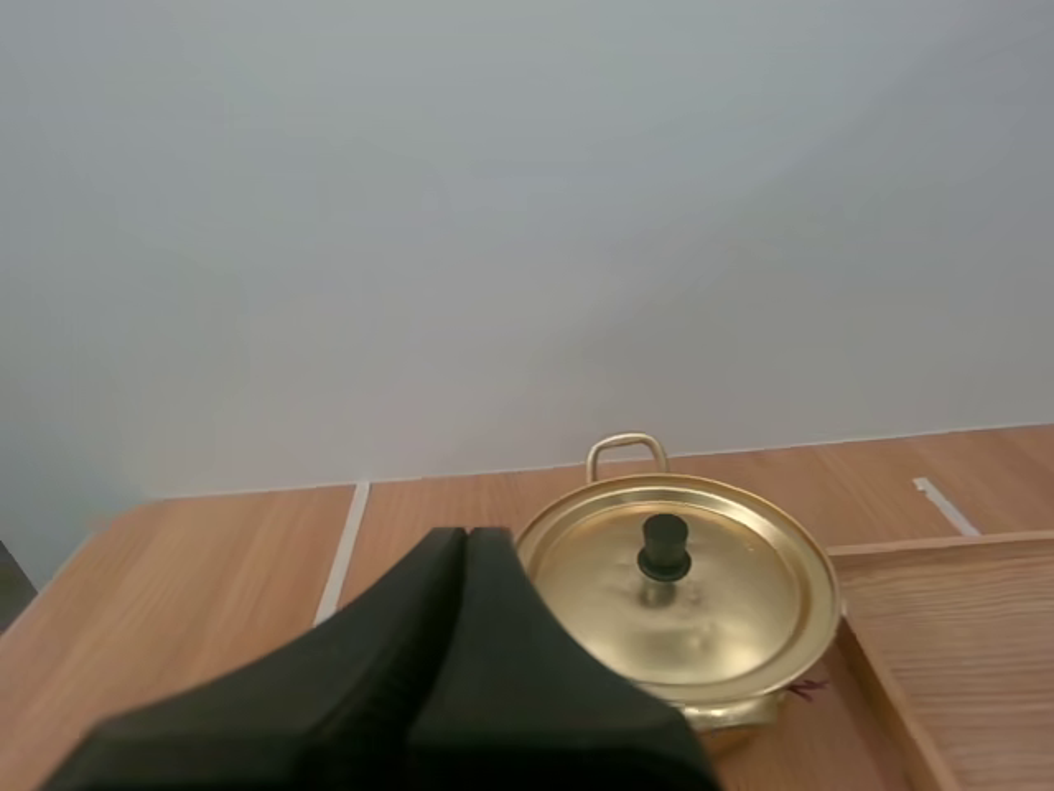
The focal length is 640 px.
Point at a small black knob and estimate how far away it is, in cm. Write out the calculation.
Position in the image: (664, 559)
Edge pixels: (664, 514), (664, 580)
Size in pixels = 580 − 514 = 66 px
Physical size ≈ 3.4 cm
Depth = focal length × physical size ÷ size in pixels = 640 × 3.4 ÷ 66 = 33.0 cm
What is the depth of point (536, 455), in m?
0.549
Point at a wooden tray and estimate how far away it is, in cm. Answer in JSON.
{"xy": [946, 643], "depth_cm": 35.9}
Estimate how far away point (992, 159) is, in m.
0.440
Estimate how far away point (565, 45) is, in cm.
39.5
